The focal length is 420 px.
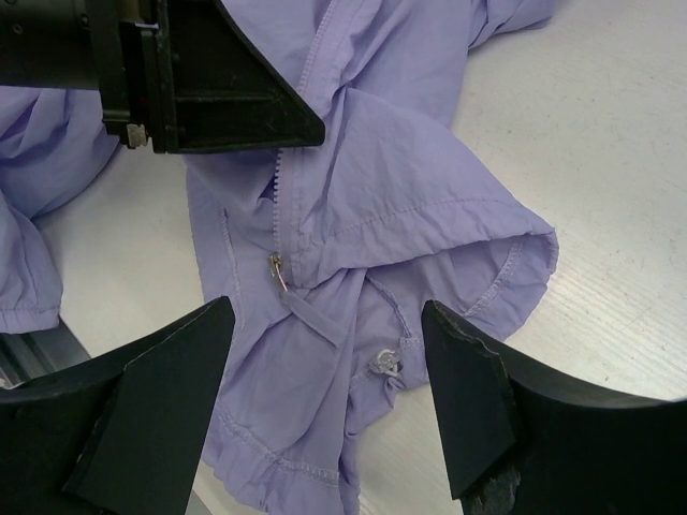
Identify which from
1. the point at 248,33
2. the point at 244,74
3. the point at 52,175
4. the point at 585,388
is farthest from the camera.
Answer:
the point at 52,175

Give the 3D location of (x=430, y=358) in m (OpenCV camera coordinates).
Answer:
(0.029, 0.031, 0.139)

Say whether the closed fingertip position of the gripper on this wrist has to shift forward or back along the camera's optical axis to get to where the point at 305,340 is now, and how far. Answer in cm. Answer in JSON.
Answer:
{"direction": "forward", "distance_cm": 8.9}

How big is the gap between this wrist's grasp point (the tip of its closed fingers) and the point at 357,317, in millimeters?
97

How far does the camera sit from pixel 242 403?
23.2cm

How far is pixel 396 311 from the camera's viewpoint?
0.798 feet

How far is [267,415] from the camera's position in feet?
0.739

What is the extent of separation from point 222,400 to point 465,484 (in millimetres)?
166

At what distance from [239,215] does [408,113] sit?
0.117m

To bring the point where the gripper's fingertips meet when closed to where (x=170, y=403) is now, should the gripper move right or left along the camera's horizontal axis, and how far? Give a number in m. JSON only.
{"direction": "left", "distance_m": 0.035}

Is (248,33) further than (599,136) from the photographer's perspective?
Yes

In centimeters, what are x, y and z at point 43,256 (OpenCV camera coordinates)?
(-20.6, -0.5, 28.5)

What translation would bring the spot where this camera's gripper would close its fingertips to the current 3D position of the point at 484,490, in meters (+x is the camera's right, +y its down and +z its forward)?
(0.036, 0.032, -0.061)

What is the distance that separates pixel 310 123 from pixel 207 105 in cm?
5.1

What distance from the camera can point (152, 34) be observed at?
0.514 feet

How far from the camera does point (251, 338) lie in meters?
0.240

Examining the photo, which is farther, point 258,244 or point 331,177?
point 258,244

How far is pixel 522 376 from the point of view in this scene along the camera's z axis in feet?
0.276

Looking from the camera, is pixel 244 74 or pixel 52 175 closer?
pixel 244 74

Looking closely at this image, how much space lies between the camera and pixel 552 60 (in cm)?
29.2

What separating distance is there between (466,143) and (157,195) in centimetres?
22.4

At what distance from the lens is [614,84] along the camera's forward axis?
0.906 ft

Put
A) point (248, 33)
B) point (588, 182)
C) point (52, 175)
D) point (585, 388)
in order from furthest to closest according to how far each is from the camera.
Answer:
point (52, 175) > point (248, 33) > point (588, 182) > point (585, 388)

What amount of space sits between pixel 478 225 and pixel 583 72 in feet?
0.512

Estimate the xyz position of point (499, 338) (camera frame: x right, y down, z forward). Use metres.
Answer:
(0.086, 0.041, 0.231)

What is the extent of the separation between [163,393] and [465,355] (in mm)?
71

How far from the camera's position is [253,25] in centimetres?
28.9
